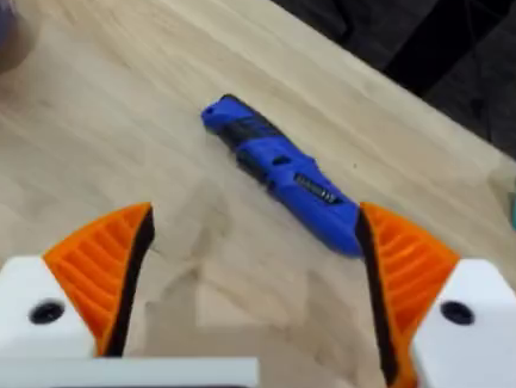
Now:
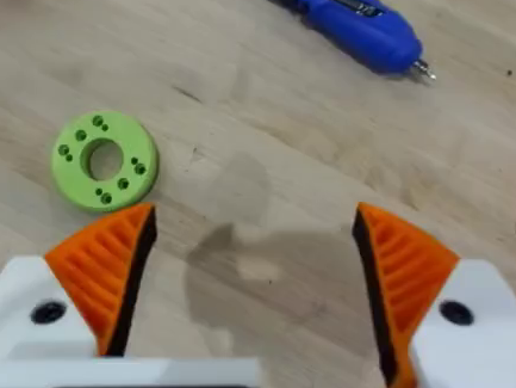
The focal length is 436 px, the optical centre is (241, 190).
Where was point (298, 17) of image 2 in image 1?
[265, 188]
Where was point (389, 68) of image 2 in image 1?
[344, 251]
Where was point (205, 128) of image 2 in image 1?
[162, 284]
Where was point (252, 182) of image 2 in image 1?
[201, 347]
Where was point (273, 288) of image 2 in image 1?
out of view
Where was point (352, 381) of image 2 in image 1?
out of view
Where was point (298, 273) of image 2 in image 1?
out of view
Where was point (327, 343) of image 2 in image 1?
out of view
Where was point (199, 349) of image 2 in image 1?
out of view
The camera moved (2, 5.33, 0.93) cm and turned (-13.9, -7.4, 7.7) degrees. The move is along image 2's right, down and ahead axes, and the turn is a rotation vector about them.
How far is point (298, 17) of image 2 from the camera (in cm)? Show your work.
In image 1: (265, 188)
Lens distortion: small
Corrected for the turn = (265, 188) rotated by (13.9, 7.4, -7.7) degrees = (316, 72)
Parallax in y = 72 - 17 = 55 px
Pixels from centre = 72 - 190 = -118 px
Depth = (focal length × move down - pixels from centre × move ahead) / parallax = (436 × 5.33 - (-118) × 0.93) / 55 = (2323.88 - (-109.74)) / 55 = 2433.62 / 55 = 44.2 cm
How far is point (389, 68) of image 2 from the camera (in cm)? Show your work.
In image 1: (344, 251)
Lens distortion: small
Corrected for the turn = (344, 251) rotated by (13.9, 7.4, -7.7) degrees = (406, 126)
Parallax in y = 126 - 68 = 58 px
Pixels from centre = 126 - 190 = -64 px
Depth = (focal length × move down - pixels from centre × move ahead) / parallax = (436 × 5.33 - (-64) × 0.93) / 58 = (2323.88 - (-59.52)) / 58 = 2383.4 / 58 = 41.1 cm
